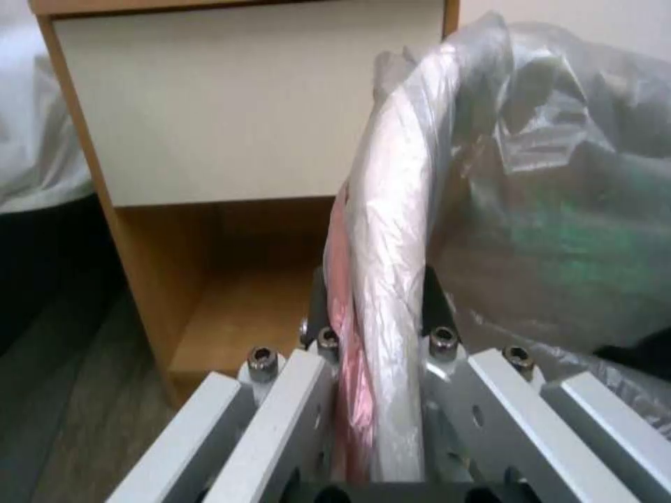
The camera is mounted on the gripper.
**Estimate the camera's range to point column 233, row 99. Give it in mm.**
roughly 336 millimetres

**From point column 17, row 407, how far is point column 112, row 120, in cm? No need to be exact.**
roughly 35 centimetres

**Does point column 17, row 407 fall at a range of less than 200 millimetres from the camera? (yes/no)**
no

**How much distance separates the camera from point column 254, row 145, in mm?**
roughly 355 millimetres

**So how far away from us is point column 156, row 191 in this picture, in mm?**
roughly 381 millimetres

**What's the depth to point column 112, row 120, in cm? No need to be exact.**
roughly 35 centimetres

